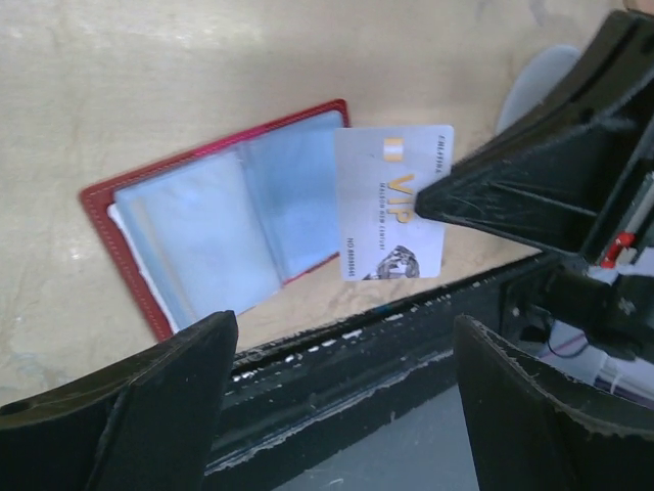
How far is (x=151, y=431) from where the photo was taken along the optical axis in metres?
0.09

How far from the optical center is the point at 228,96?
0.24 metres

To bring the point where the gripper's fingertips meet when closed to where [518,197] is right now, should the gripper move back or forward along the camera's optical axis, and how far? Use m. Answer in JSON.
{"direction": "forward", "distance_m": 0.049}

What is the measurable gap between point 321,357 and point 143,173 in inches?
7.27

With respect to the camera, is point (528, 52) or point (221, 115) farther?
point (528, 52)

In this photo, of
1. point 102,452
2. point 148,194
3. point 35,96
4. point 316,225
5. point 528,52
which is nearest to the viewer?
point 102,452

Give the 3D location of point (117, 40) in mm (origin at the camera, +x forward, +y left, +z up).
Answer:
(208, 95, 93)

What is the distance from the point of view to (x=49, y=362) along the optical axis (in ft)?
0.76

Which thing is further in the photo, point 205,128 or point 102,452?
point 205,128

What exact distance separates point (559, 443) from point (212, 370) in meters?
0.09

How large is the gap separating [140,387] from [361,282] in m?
0.27

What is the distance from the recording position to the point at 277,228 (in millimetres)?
275

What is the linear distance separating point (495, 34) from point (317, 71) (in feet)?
0.58

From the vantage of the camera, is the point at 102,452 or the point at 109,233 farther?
the point at 109,233

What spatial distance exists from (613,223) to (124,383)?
0.19 m

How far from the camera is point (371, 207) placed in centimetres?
21.1

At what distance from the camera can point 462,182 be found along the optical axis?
19.7 cm

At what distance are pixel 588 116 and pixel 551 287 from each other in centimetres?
37.5

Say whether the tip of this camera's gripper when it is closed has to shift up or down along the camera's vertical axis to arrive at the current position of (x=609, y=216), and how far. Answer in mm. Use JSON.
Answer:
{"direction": "up", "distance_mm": 38}

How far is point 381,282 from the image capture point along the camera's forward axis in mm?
358

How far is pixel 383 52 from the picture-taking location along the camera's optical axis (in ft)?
0.96

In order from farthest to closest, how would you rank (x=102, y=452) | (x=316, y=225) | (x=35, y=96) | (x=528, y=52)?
(x=528, y=52) > (x=316, y=225) > (x=35, y=96) > (x=102, y=452)

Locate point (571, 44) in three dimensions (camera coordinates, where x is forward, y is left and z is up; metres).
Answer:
(0.418, -0.245, 0.201)

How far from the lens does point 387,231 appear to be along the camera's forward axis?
0.22m

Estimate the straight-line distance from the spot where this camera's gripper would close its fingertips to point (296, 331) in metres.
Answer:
0.18

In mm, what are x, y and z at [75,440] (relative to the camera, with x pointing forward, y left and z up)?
(68, 37, -29)

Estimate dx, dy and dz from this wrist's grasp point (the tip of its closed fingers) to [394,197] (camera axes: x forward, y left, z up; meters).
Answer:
(0.060, -0.027, 0.048)
